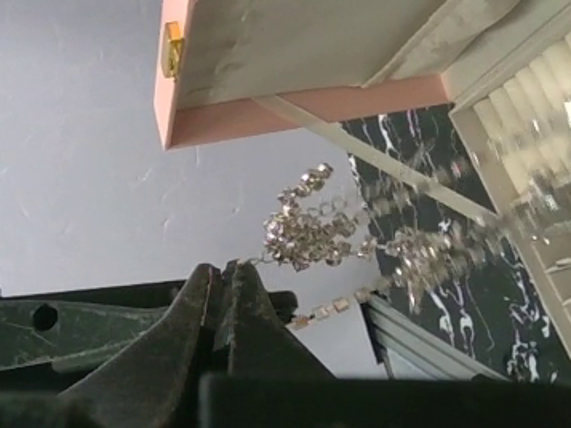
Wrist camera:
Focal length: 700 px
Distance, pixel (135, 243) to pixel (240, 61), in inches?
18.6 inches.
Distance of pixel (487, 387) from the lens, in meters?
0.035 meters.
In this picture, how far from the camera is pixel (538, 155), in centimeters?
37.0 centimeters.
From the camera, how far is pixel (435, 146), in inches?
23.4 inches.
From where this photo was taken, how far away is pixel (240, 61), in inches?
12.5 inches.
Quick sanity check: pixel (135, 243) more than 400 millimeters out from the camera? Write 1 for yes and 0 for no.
1
